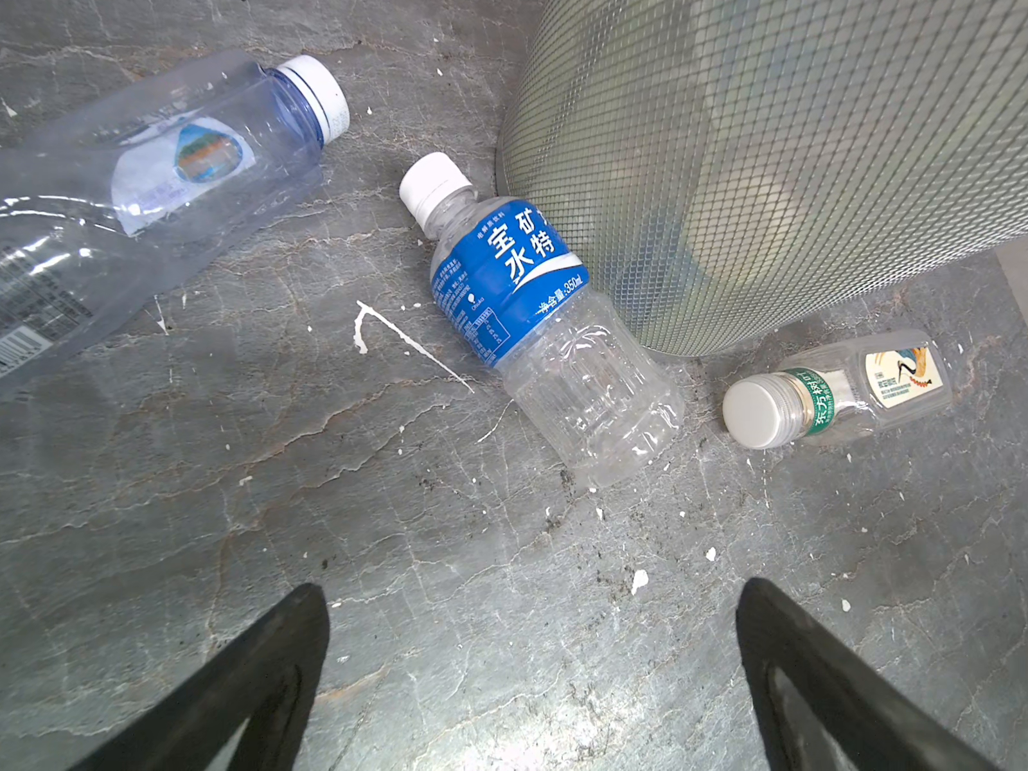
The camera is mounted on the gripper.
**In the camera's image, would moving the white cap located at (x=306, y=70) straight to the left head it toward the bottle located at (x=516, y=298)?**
No.

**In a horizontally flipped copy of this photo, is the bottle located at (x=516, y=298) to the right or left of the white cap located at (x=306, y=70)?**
Left.

